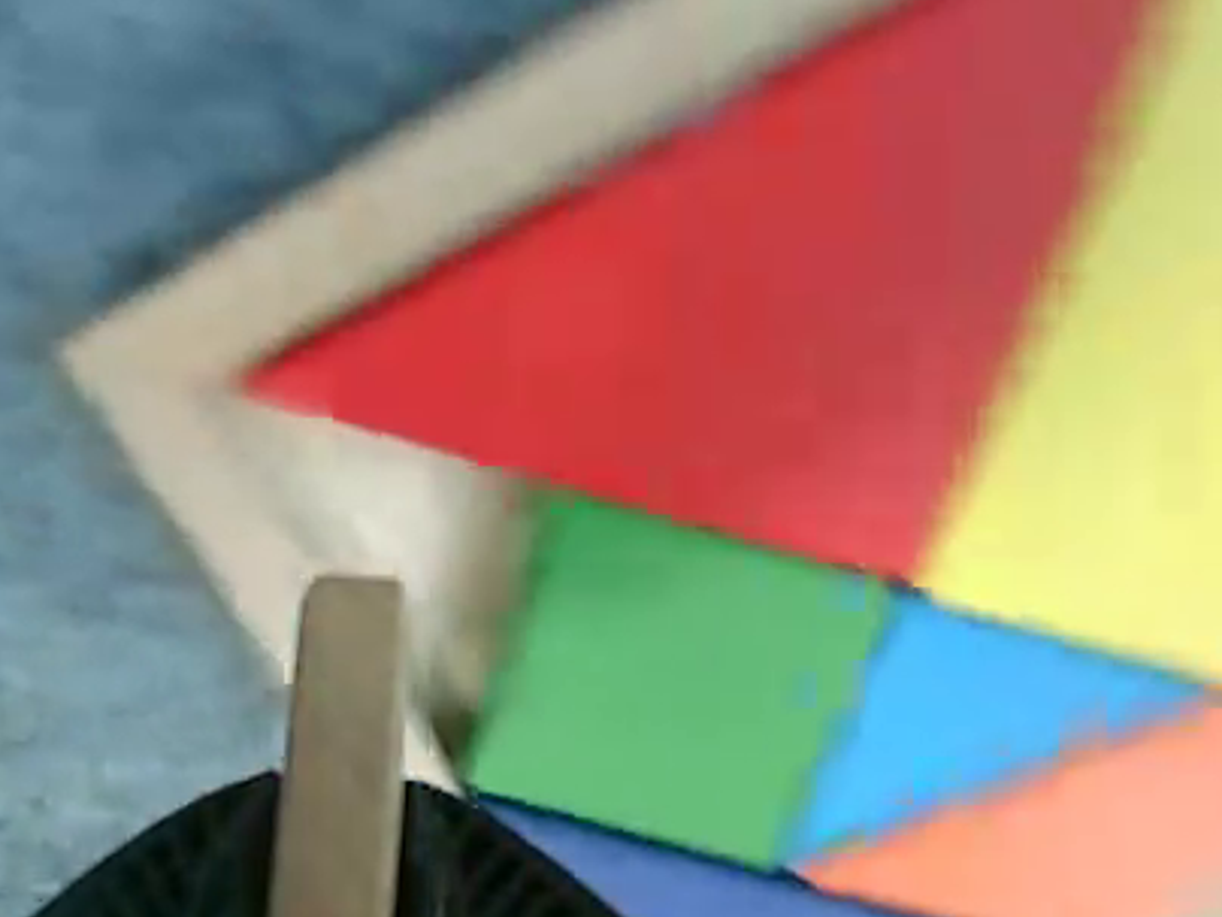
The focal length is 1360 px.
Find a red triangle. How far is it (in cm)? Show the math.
Position in the image: (748, 337)
Endpoints: (723, 113), (940, 495)
Apparent size = √((940 − 723)² + (495 − 113)²) = 439 px
Actual size ≈ 4.2 cm
Depth = focal length × actual size / apparent size = 1360 × 4.2 / 439 = 13.0 cm
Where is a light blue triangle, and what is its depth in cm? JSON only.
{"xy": [969, 700], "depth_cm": 14.0}
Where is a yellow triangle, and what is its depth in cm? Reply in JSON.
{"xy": [1150, 503], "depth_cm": 13.1}
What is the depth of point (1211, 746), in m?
0.142
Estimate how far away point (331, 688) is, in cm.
11.2
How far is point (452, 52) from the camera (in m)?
0.126
